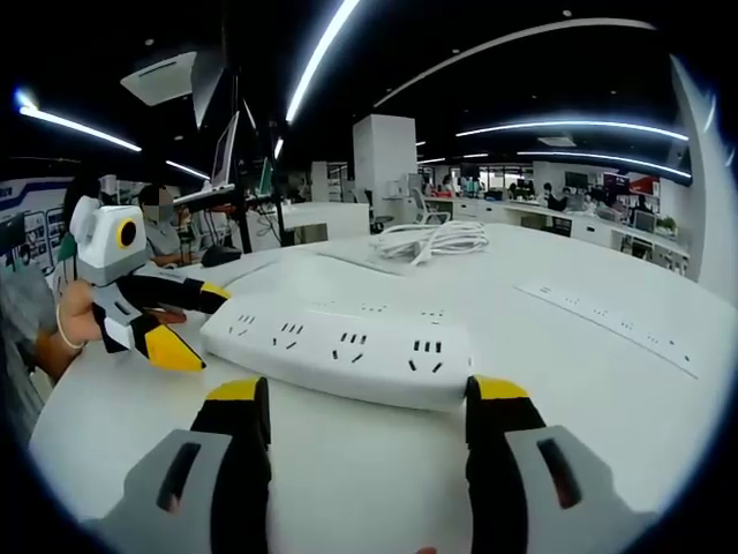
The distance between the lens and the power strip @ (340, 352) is 0.14 metres.
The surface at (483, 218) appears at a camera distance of 2.45 metres.
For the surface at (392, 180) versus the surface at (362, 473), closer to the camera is the surface at (362, 473).
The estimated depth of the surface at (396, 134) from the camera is 3.94 metres.
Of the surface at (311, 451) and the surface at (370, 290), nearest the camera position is the surface at (311, 451).
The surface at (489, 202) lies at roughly 2.36 metres from the camera.
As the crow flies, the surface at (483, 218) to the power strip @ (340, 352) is 2.74 metres.
